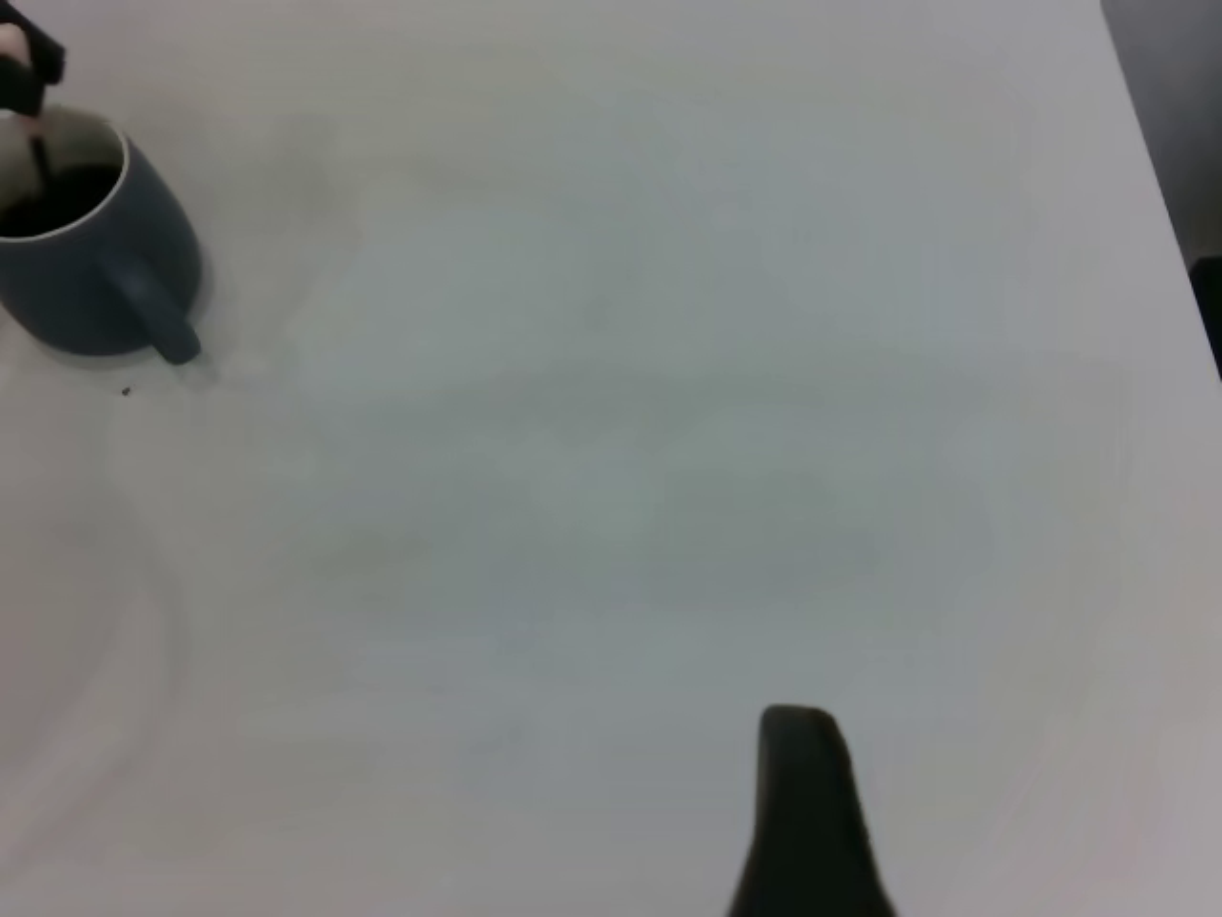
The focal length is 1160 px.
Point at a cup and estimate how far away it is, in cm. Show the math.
Location: (86, 268)
Edges: (101, 117), (101, 354)
Size in the image = 354 − 117 = 237 px
Actual size ≈ 10.8 cm
Distance = focal length × actual size ÷ size in the image = 1160 × 10.8 ÷ 237 = 52.9 cm
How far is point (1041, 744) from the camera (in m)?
0.475
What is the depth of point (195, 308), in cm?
57.5
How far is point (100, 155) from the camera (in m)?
0.520
